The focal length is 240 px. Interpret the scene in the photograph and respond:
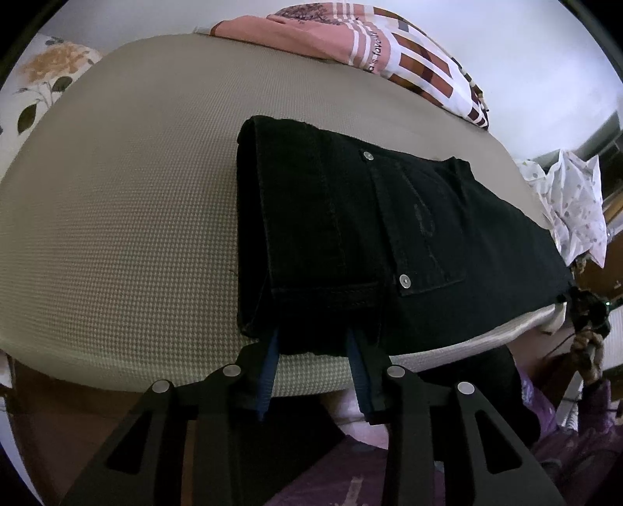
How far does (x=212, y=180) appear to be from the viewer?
175mm

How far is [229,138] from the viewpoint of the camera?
196mm

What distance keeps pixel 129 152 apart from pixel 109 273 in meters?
0.120

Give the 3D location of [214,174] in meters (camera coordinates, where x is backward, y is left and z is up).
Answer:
(-0.177, 0.081, 0.073)

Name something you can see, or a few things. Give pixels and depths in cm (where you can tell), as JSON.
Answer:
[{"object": "black pants", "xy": [389, 241]}, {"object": "bed", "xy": [117, 214], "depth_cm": 13.8}]

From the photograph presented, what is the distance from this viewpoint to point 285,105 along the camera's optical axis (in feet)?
0.789

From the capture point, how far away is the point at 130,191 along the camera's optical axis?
147mm

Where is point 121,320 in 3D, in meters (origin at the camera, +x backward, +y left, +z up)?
(-0.117, 0.125, -0.037)

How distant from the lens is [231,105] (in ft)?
0.705

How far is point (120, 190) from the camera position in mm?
144

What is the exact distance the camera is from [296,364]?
14.6cm

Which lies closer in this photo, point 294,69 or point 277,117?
point 277,117

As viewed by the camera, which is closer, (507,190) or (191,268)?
(191,268)

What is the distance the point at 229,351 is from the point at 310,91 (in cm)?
32.5

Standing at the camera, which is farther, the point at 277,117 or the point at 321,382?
the point at 277,117

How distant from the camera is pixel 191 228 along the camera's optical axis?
0.156 m

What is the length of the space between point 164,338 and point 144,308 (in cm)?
2.4

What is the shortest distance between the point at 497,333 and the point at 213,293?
0.985 ft
